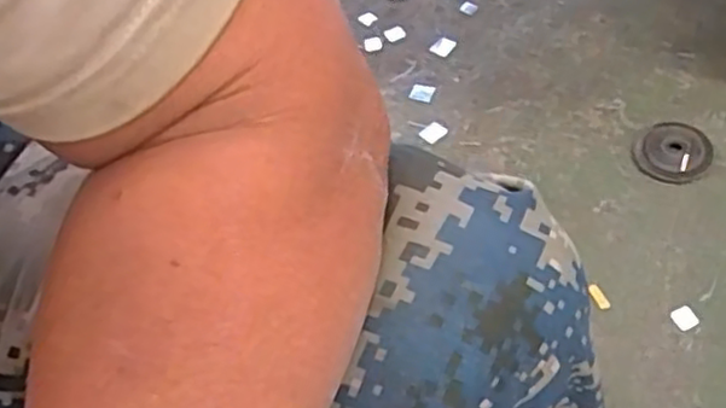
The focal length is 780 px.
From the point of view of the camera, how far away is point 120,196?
227mm

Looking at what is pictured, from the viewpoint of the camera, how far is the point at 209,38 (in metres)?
0.215

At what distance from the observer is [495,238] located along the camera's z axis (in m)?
0.278

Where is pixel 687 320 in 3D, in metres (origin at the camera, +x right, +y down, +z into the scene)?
(0.325, 0.117, 0.732)

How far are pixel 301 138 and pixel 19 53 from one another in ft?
0.225

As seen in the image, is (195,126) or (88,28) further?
(195,126)

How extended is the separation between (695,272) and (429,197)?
58.4 cm

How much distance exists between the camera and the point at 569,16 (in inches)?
40.79

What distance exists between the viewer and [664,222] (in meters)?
0.810

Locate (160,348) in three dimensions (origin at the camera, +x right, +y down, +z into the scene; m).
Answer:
(-0.051, 0.038, 0.216)

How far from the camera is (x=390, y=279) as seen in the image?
26.8 cm

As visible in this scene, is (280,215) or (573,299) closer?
(280,215)

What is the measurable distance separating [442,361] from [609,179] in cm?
66.6

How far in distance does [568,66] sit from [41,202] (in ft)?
2.482

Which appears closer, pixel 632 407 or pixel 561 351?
pixel 561 351

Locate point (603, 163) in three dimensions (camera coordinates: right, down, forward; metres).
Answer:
(0.283, -0.048, 0.885)

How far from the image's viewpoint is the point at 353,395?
269 mm

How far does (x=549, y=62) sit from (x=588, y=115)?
4.32 inches

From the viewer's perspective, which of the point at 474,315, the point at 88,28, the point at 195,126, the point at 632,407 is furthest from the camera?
the point at 632,407

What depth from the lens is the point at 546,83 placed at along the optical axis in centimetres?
98.6

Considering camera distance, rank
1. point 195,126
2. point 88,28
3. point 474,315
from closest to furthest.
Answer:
point 88,28 → point 195,126 → point 474,315

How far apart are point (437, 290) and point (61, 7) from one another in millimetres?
136

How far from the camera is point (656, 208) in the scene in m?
0.824
